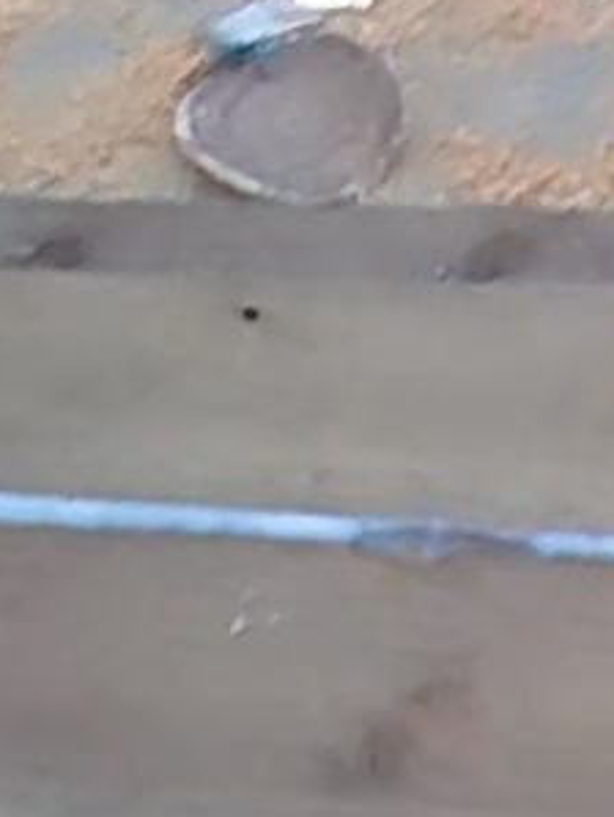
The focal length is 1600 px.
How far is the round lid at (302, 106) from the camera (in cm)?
121.4
